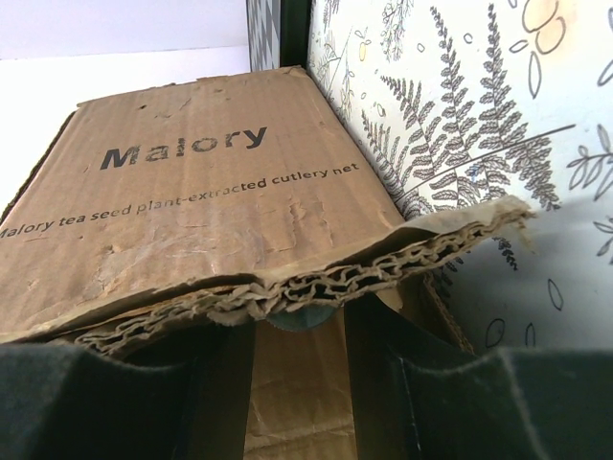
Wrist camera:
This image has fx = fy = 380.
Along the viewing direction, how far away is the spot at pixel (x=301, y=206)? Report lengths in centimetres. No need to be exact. 14 cm
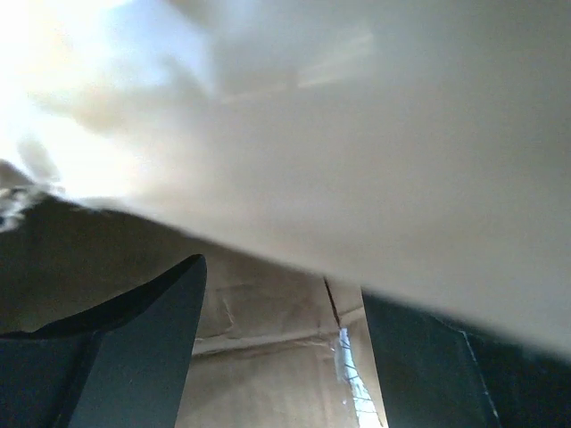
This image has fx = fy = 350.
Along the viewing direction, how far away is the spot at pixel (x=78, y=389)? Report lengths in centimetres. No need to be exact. 6 cm
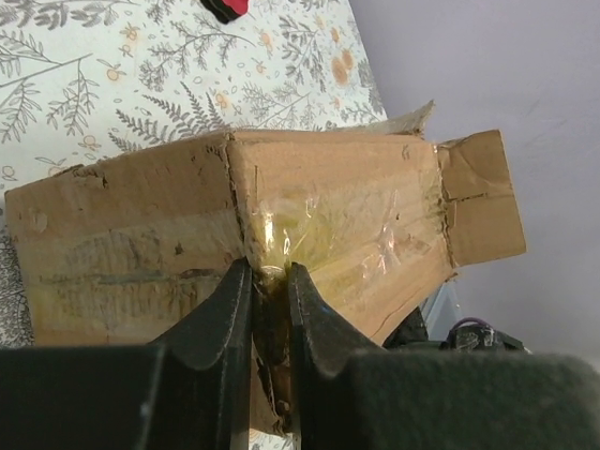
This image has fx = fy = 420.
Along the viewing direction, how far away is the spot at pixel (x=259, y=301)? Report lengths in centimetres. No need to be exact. 13 cm
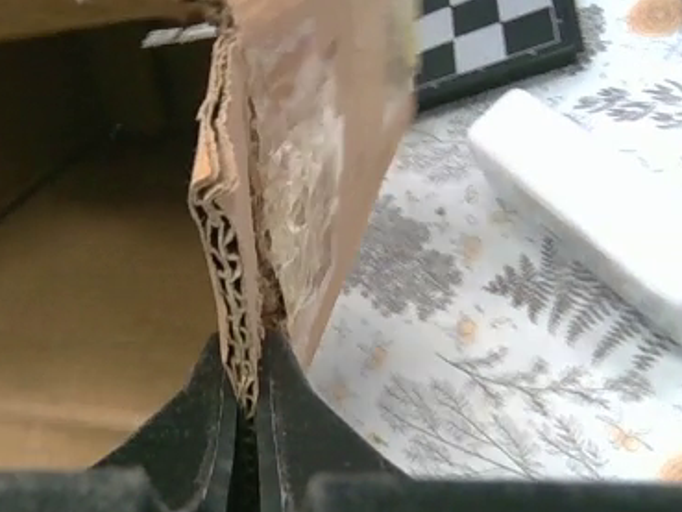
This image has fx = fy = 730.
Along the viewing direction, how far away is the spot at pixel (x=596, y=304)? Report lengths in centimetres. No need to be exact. 44 cm
